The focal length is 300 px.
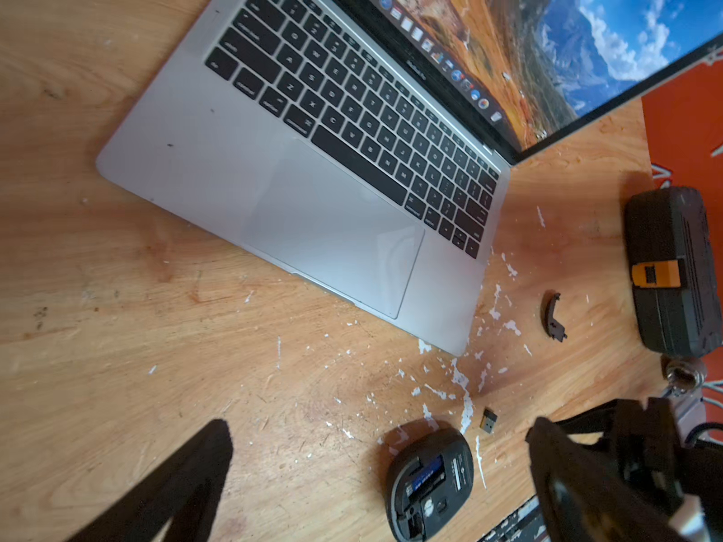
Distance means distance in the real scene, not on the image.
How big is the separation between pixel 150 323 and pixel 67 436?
0.06m

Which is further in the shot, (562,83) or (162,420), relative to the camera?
(562,83)

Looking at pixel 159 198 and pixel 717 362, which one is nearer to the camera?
pixel 159 198

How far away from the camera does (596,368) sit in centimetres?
41.3

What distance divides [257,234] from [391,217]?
112 millimetres

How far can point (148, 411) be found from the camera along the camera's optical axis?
19.0 cm

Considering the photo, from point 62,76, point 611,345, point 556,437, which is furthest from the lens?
point 611,345

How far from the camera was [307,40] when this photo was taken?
240 millimetres

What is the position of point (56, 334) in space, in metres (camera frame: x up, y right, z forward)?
(-0.032, -0.164, 0.173)

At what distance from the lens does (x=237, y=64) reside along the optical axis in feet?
0.70

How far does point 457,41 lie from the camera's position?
0.830 ft

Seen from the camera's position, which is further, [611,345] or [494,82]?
[611,345]

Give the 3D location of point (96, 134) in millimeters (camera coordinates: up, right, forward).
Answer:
(75, -154, 184)

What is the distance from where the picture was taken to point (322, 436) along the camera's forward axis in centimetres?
23.6

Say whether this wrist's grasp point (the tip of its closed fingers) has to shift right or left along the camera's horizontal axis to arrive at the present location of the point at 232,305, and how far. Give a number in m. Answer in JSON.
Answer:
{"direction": "left", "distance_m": 0.092}

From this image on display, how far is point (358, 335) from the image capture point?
254 millimetres

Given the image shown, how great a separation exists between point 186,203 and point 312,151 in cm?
9.6

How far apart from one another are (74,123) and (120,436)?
170 millimetres

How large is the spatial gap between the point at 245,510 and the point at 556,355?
14.37 inches

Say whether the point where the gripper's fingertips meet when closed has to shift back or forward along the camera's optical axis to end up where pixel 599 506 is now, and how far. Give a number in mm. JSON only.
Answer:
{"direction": "back", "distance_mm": 35}

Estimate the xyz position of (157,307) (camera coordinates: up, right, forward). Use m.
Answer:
(-0.021, -0.125, 0.194)

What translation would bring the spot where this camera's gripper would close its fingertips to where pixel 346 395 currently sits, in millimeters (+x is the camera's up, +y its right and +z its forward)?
(-45, -16, 150)

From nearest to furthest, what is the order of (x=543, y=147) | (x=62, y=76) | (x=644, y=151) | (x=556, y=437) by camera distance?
(x=556, y=437) → (x=62, y=76) → (x=543, y=147) → (x=644, y=151)

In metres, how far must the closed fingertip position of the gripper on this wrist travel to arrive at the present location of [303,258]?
0.15

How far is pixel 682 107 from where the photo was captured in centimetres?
55.5

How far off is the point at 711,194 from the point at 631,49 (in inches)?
21.90

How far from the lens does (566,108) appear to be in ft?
0.89
